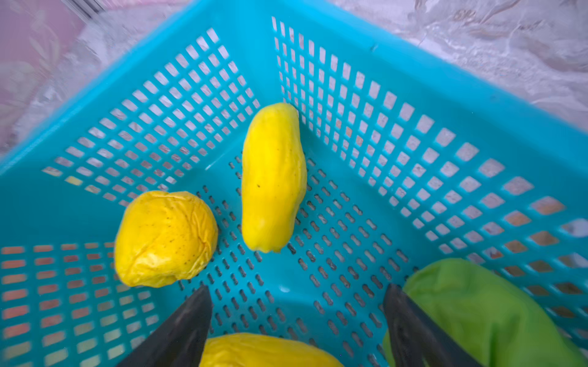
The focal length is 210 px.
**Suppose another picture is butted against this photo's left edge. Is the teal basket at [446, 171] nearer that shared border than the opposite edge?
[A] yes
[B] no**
[B] no

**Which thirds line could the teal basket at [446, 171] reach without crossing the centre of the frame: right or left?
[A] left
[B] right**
[B] right

